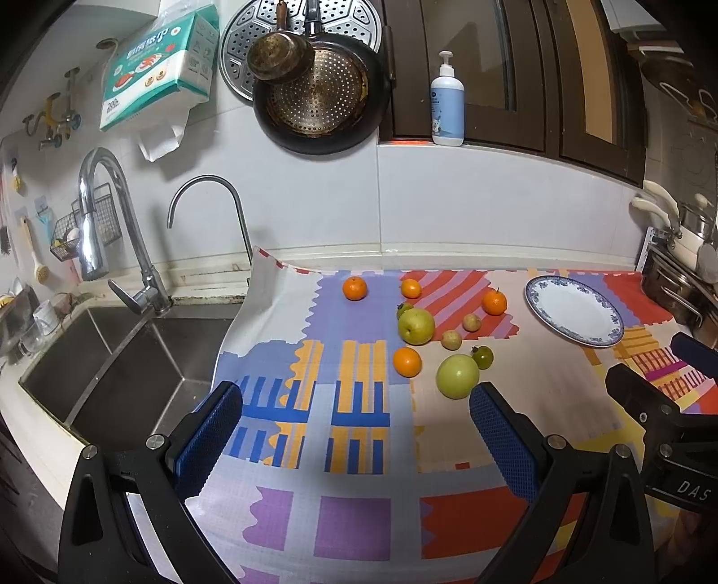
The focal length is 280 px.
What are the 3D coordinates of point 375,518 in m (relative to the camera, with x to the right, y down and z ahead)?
(0.016, 0.179, 0.182)

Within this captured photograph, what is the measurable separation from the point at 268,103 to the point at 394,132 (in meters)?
0.24

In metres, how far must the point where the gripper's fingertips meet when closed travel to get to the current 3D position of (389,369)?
0.21

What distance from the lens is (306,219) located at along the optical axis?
1.612 ft

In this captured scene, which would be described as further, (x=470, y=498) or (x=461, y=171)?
(x=461, y=171)

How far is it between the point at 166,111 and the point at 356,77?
0.32m

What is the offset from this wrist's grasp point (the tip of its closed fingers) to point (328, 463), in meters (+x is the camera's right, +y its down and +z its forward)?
(-0.026, 0.114, 0.100)

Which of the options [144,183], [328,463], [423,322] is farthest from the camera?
[144,183]

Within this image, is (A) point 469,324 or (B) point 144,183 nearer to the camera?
(A) point 469,324

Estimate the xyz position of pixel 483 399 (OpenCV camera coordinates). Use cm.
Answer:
(5.0, 3.7, 9.6)

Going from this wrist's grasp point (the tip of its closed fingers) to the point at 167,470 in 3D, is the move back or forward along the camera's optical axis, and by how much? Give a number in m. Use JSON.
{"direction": "back", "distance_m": 0.077}

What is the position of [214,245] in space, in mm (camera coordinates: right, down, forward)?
(-305, -130, 529)

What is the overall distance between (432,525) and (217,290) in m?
0.56

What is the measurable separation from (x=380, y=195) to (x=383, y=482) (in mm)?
430

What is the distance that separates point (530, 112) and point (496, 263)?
13.59 inches

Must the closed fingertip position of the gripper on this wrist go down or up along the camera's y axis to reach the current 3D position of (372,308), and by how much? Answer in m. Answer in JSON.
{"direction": "up", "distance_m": 0.030}

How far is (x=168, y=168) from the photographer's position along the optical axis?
1.400 ft

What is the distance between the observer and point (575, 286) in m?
0.44

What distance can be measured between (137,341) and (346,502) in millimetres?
531

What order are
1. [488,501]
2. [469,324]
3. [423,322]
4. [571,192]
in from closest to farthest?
[488,501] → [423,322] → [469,324] → [571,192]

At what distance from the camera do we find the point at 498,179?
0.42 meters

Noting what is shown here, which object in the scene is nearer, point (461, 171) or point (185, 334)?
point (461, 171)

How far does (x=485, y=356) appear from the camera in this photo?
307 millimetres

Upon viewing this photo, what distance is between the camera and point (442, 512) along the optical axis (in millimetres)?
179

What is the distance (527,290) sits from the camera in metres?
0.43

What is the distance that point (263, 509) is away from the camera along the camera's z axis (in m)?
0.19

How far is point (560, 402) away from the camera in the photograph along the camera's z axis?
0.821ft
